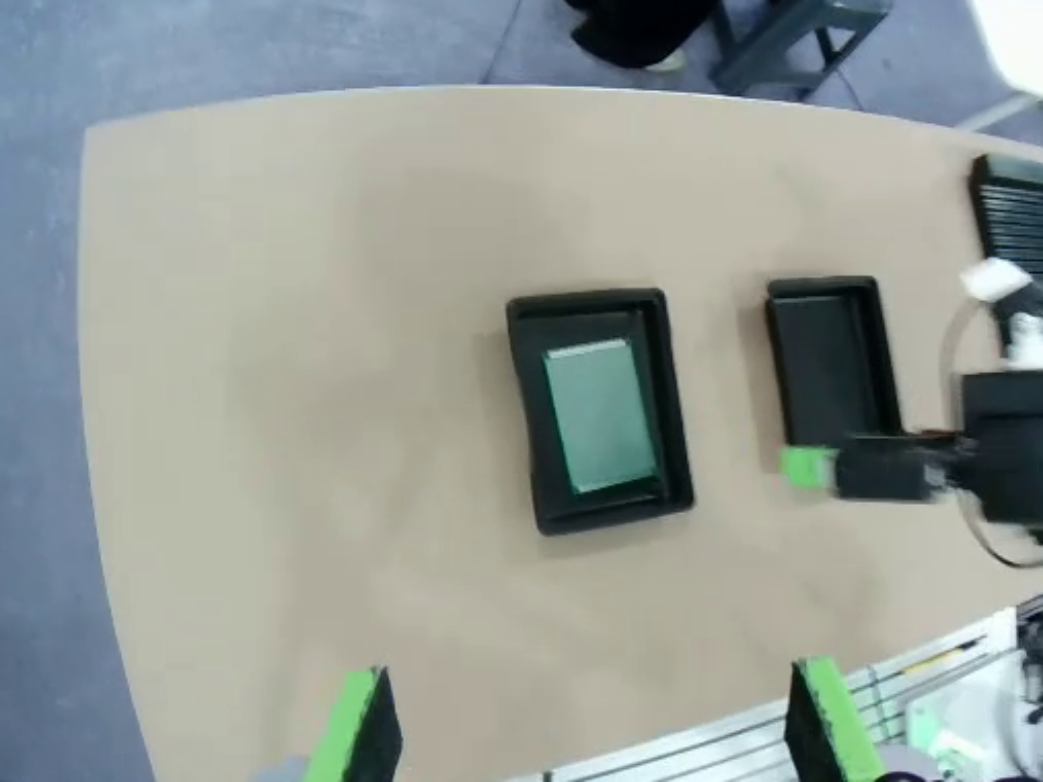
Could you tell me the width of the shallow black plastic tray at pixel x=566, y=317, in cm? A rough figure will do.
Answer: The width across the shallow black plastic tray at pixel x=566, y=317 works out to 13 centimeters.
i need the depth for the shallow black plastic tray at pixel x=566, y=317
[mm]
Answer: The depth of the shallow black plastic tray at pixel x=566, y=317 is 617 millimeters.
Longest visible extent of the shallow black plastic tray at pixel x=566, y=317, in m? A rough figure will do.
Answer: The longest measurement of the shallow black plastic tray at pixel x=566, y=317 is around 0.19 meters.
